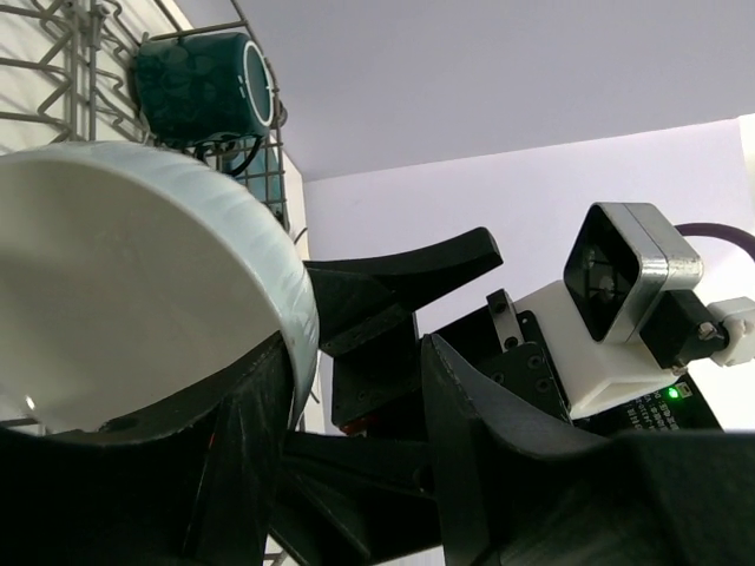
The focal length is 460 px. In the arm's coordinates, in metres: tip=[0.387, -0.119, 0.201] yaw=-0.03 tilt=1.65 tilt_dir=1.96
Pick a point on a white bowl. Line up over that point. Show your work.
White bowl: pixel (148, 271)
Where the gripper would land: (23, 392)
Error right in the image ~ -0.033 m (measured in the arm's xy plane; from this camera angle, the point appears right of the landing spot)
Error up in the image ~ 0.007 m
Image right, in the arm's axes = (cos(yaw), sin(yaw)) = (cos(-0.03), sin(-0.03)) = (1.000, -0.030)
Image up, in the arm's axes = (-sin(yaw), cos(yaw)) = (0.030, 1.000)
Move = error right * image right + error up * image up = -0.033 * (1.000, -0.030) + 0.007 * (0.030, 1.000) = (-0.033, 0.008) m
Goal = tip + move = (0.387, -0.119) + (-0.033, 0.008) = (0.354, -0.111) m
Distance to move = sqrt((-0.033)**2 + 0.008**2) = 0.034 m
Already lined up (within 0.02 m)? 0.034 >= 0.02, so no
